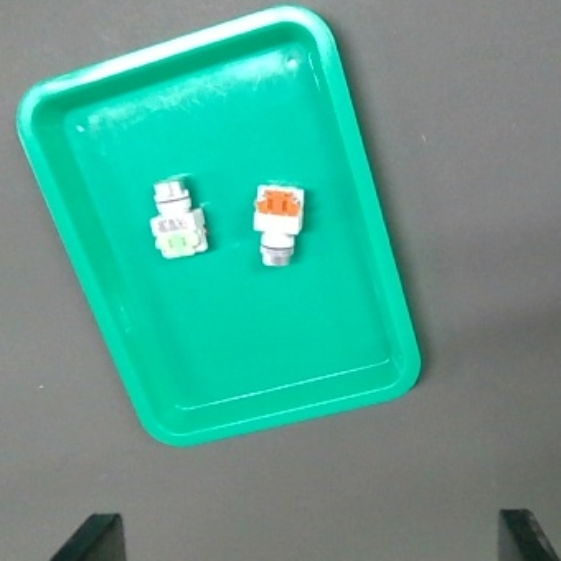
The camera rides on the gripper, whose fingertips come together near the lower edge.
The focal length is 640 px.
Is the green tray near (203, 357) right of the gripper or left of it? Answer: left
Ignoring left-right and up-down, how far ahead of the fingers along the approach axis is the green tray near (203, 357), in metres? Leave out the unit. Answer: 0.427
